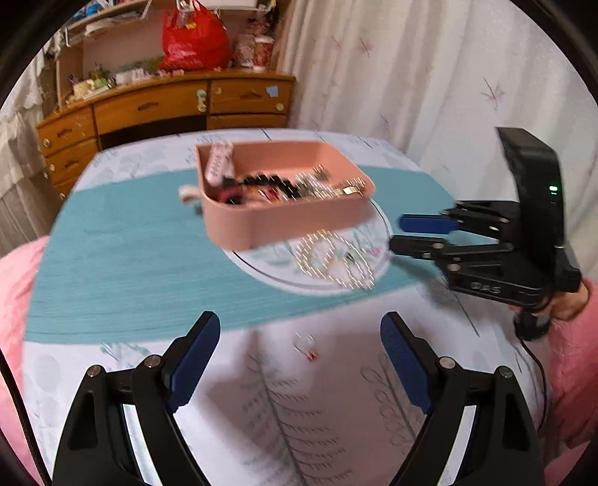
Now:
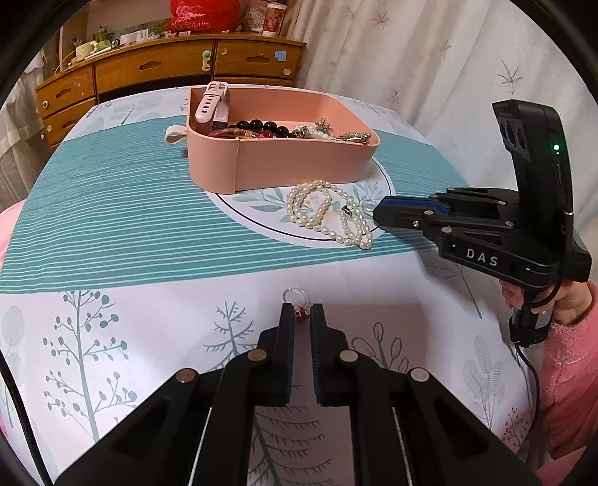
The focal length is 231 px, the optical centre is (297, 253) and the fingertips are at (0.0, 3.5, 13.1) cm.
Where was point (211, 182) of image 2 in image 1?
[228, 243]
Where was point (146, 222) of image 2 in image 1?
[172, 280]
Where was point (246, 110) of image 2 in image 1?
[250, 164]
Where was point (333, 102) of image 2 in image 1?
[330, 149]
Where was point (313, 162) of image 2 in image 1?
[317, 217]
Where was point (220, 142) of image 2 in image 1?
[236, 211]
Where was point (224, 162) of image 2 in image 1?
[239, 227]
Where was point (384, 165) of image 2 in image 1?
[380, 203]
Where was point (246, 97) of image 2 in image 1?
[250, 152]
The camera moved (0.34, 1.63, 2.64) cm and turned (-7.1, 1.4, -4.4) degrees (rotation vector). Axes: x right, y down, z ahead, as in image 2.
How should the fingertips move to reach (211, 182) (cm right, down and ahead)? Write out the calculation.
In image 1: (228, 243)
Lens distortion: too large to triangulate
Estimated depth ≈ 16.1 cm
Right of the camera ≈ -6.6 cm
Down from the camera ≈ -5.4 cm
Offset = (right, down, depth) - fingertips = (-6.6, -5.4, 16.1) - (0.0, 3.5, 13.1) = (-6.6, -8.9, 3.0) cm
Between the fingers? no
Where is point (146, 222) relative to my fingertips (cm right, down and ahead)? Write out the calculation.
In image 1: (172, 280)
Lens distortion: too large to triangulate
Estimated depth ≈ 14.0 cm
Right of the camera ≈ -11.0 cm
Down from the camera ≈ -2.3 cm
Offset = (right, down, depth) - fingertips = (-11.0, -2.3, 14.0) - (0.0, 3.5, 13.1) = (-11.0, -5.8, 0.9) cm
Between the fingers? no
